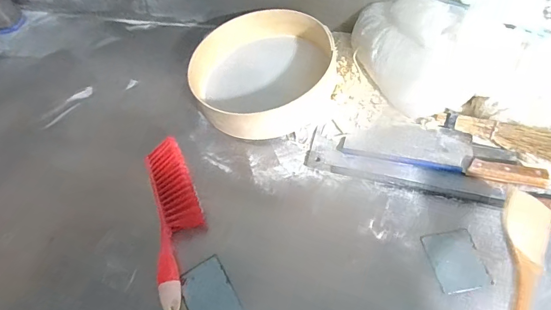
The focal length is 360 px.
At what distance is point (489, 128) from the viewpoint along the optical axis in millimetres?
612

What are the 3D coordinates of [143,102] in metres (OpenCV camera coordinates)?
(-0.304, -0.121, 0.831)

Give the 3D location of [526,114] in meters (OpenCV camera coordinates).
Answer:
(0.436, -0.069, 0.613)

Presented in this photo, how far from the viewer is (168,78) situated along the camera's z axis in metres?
0.86

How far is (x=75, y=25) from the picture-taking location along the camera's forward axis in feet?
3.34

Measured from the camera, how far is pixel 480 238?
1.829 feet

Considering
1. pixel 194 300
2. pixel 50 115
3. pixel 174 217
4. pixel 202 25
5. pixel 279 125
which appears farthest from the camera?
pixel 202 25

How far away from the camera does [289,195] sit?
63.9cm

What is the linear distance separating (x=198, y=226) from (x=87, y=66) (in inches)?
23.05

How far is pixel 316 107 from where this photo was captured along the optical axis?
0.70 m

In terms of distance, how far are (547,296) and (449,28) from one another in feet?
1.48

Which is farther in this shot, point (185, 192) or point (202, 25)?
point (202, 25)

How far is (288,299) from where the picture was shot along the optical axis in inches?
21.05

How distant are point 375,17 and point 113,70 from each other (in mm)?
631

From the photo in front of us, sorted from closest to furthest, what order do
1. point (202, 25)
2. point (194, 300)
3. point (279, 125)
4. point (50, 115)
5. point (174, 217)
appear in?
point (194, 300), point (174, 217), point (279, 125), point (50, 115), point (202, 25)

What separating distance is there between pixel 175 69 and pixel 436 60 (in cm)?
58.5

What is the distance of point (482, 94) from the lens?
2.127 ft

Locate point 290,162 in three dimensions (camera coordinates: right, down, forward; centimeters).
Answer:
(2.8, 1.4, 67.6)

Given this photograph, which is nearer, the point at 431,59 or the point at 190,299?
the point at 190,299

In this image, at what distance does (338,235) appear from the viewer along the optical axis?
1.903 ft

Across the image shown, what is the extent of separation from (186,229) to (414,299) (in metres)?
0.37

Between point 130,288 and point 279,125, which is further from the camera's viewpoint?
point 279,125

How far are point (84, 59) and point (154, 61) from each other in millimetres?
200
